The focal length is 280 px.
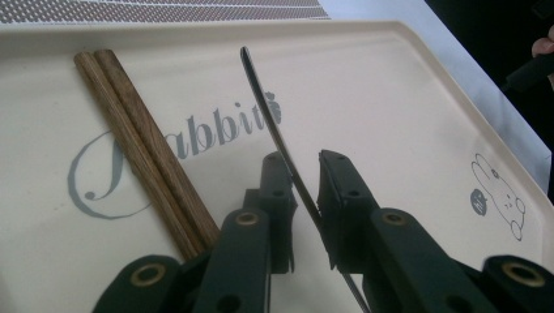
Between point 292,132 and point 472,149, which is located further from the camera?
point 472,149

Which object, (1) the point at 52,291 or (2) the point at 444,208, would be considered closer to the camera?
(1) the point at 52,291

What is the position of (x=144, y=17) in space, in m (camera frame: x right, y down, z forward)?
(-0.065, -0.069, 0.139)

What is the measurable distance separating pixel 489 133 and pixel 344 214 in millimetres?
308

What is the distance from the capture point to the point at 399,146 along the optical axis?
0.204m

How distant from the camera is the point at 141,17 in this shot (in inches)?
5.41

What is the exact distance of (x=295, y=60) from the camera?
0.183 m

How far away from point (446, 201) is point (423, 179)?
2.4 centimetres

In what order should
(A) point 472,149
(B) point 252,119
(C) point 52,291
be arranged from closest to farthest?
(C) point 52,291, (B) point 252,119, (A) point 472,149

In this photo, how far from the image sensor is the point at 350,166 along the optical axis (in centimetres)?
9.2

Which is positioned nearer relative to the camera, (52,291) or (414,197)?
(52,291)

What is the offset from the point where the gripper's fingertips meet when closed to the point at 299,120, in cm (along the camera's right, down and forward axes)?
(0.3, -2.7, 4.5)

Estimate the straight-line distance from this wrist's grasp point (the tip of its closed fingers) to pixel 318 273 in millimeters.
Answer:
43

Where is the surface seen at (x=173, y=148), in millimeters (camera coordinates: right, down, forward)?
(-41, -3, 111)

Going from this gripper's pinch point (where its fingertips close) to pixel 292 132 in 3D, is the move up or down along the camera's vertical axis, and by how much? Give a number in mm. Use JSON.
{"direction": "up", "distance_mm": 20}

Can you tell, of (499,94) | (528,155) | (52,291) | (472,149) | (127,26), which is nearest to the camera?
(52,291)

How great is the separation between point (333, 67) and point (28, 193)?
7.28 inches

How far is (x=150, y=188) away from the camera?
0.316 feet

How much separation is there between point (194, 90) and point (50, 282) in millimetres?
87

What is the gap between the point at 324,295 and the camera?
0.117m

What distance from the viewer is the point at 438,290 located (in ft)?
0.157

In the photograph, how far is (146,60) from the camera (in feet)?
0.403

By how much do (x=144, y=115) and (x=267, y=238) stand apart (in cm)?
7.2

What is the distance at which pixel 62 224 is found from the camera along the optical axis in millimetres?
81

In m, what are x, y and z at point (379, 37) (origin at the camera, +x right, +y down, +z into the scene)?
(0.101, -0.119, 0.280)

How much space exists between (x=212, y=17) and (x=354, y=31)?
5.39 inches

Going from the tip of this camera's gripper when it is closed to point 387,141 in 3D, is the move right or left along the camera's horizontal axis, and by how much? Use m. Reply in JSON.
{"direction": "right", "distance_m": 0.068}
